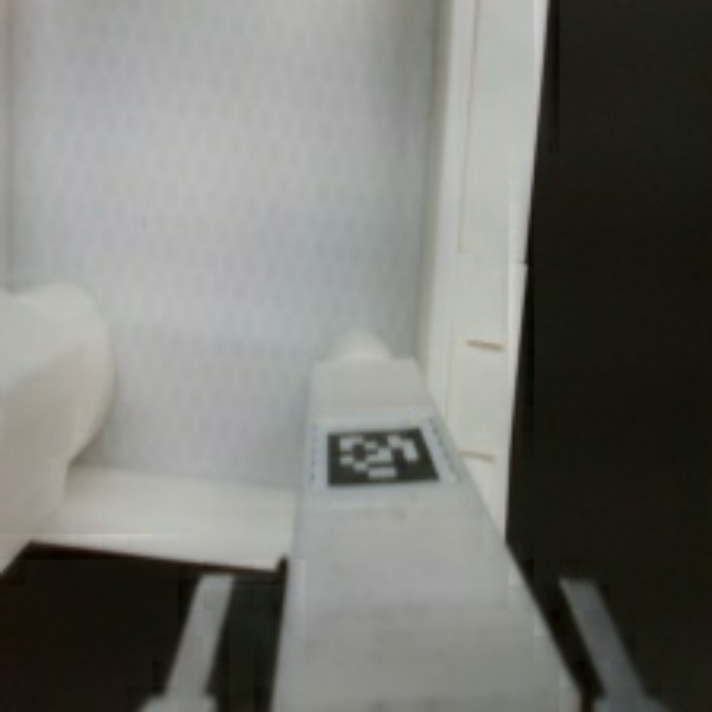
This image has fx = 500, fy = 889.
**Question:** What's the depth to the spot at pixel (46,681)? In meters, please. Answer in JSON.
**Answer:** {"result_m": 0.189}

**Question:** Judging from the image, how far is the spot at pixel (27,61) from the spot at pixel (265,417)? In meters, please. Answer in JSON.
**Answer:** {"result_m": 0.103}

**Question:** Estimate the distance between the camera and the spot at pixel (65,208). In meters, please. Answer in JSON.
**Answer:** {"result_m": 0.173}

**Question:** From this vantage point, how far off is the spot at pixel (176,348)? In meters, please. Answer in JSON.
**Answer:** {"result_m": 0.180}

